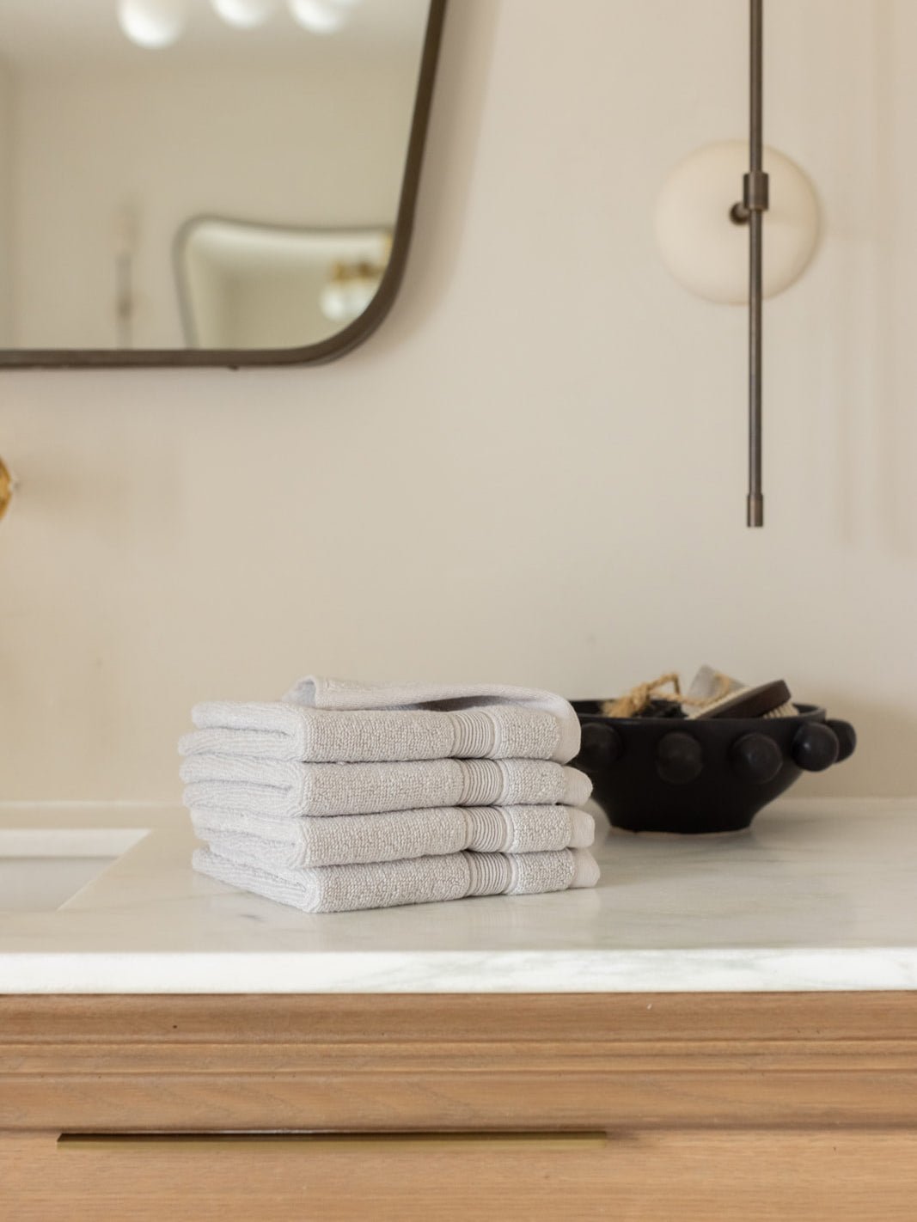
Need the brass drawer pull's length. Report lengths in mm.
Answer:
around 252 millimetres
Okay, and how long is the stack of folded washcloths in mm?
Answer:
around 203 millimetres
